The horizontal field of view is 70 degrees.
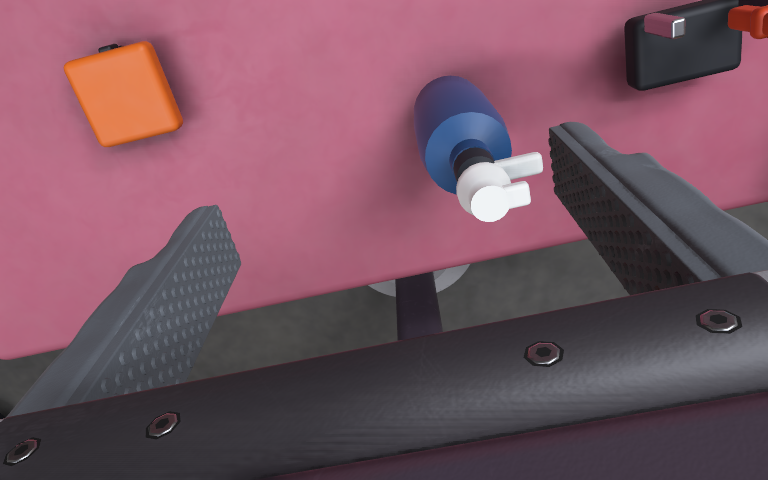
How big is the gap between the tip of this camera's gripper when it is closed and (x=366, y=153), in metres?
0.44

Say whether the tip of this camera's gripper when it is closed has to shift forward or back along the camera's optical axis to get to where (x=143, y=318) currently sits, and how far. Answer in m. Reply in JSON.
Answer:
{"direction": "back", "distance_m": 0.057}

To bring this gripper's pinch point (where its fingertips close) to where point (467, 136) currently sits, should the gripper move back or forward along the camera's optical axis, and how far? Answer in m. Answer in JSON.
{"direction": "forward", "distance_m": 0.255}

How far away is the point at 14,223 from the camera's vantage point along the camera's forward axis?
65.4 centimetres

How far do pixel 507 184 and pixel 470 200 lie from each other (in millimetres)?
27

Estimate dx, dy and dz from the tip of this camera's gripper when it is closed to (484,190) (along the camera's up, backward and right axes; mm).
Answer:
(19, -173, 65)

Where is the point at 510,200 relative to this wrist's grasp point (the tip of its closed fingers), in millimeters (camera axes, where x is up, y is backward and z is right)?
(12, -177, 83)

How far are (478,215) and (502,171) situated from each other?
0.120 ft

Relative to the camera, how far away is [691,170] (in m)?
0.62

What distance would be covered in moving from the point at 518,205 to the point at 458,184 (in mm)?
45

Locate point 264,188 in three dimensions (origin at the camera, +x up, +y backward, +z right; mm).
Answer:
(60, -635, -138)

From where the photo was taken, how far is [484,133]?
0.44 meters

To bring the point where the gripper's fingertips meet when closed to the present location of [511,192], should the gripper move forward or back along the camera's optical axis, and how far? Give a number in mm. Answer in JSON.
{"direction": "forward", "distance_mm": 175}

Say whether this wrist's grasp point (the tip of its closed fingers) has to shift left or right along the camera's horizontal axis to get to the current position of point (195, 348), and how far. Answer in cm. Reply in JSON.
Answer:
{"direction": "left", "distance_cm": 5.1}

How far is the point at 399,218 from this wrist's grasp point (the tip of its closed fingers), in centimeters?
46.7

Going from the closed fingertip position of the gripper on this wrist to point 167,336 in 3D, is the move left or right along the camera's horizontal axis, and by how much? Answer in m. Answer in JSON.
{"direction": "left", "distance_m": 0.054}

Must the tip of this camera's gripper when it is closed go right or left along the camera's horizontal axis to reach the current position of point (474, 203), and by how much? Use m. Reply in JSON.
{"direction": "right", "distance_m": 0.059}

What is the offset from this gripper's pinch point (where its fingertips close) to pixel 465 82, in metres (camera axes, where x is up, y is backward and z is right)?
(0.141, -0.354, 0.079)

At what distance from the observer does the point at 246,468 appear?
63 millimetres

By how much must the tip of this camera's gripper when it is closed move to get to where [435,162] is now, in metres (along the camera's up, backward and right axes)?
(0.050, -0.270, 0.042)
